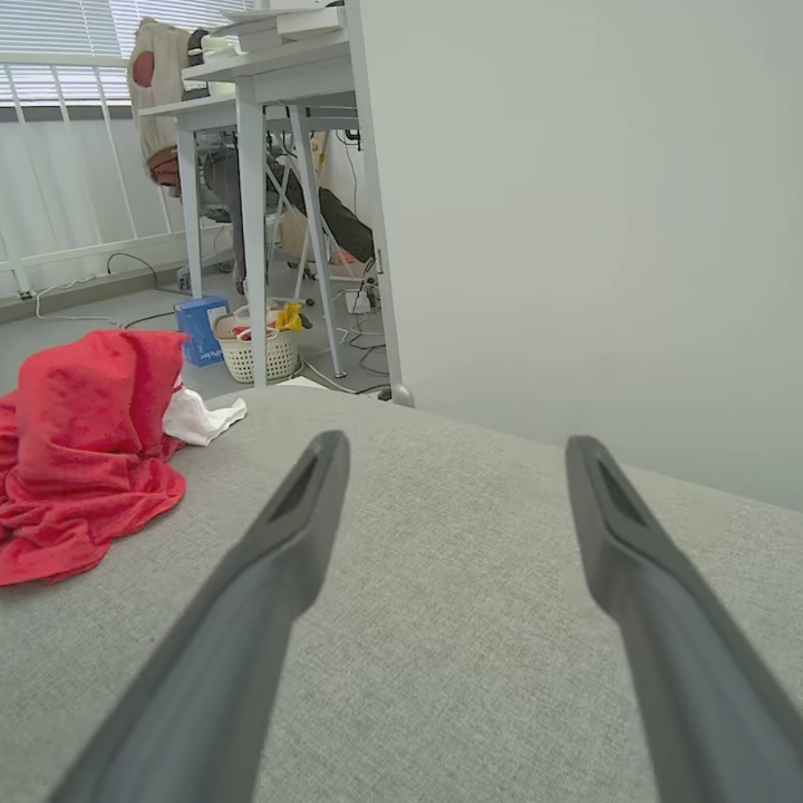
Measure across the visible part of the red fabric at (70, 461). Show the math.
Real size ≈ 15.1 cm
Edges: (70, 344), (70, 576)
Size in the image = 576 − 344 = 232 px
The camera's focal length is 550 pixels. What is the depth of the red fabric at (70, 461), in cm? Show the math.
Depth = focal length × real size ÷ size in the image = 550 × 15.1 ÷ 232 = 35.8 cm
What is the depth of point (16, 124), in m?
2.28
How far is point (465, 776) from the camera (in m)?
0.20
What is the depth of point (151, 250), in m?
2.88
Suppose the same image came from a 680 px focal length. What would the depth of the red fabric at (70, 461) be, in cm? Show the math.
Depth = focal length × real size ÷ size in the image = 680 × 15.1 ÷ 232 = 44.3 cm
